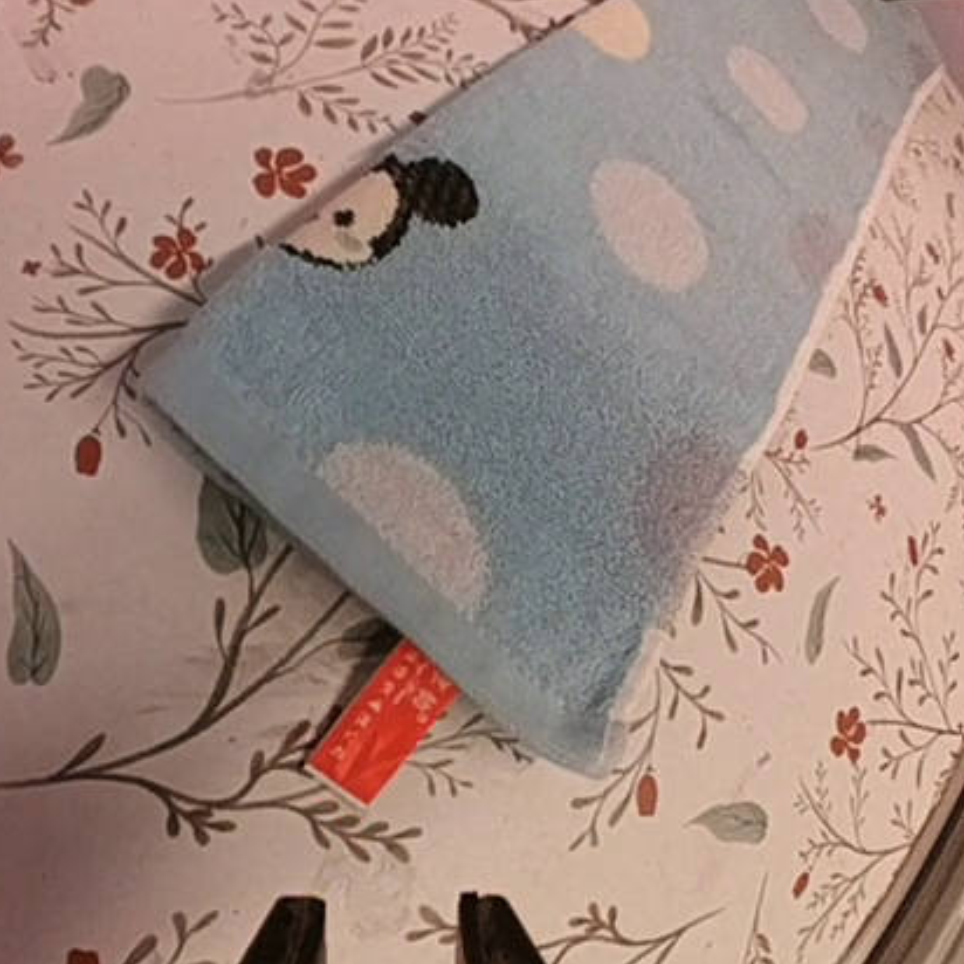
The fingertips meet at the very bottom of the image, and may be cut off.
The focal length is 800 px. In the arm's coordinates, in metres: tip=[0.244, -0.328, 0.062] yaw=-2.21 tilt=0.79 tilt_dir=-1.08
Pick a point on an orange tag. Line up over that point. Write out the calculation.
Orange tag: pixel (410, 693)
Where the gripper would land: (277, 858)
Error right in the image ≈ 0.026 m
Error up in the image ≈ 0.033 m
Image right, in the arm's axes = (cos(yaw), sin(yaw)) = (cos(-2.21), sin(-2.21)) = (-0.597, -0.803)
Image up, in the arm's axes = (-sin(yaw), cos(yaw)) = (0.803, -0.597)
Move = error right × image right + error up × image up = 0.026 × (-0.597, -0.803) + 0.033 × (0.803, -0.597) = (0.011, -0.041) m
Goal = tip + move = (0.244, -0.328) + (0.011, -0.041) = (0.255, -0.369) m
Distance to move = √(0.011² + (-0.041)²) = 0.042 m
Lined up already (within 0.02 m)? 0.042 ≥ 0.02, so no
